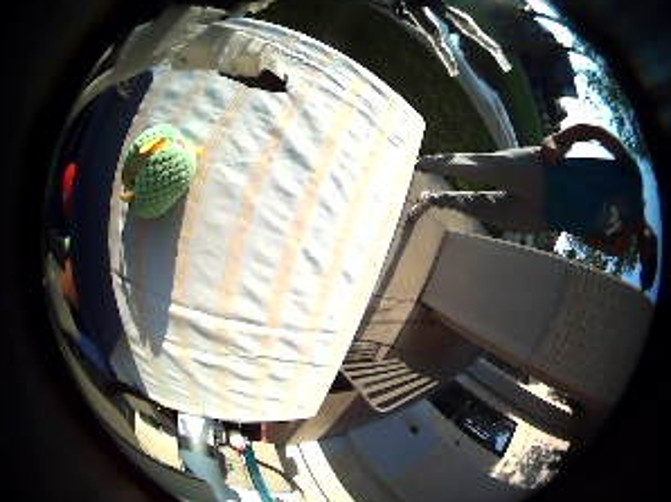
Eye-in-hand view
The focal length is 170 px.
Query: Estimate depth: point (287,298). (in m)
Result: approximately 0.223m
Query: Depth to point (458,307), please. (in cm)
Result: approximately 124.8cm
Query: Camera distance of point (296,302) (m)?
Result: approximately 0.230m
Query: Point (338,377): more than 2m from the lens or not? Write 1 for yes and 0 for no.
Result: 0
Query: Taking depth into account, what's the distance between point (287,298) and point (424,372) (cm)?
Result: approximately 334.1cm
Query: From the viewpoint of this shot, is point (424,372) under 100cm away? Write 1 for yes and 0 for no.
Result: 0
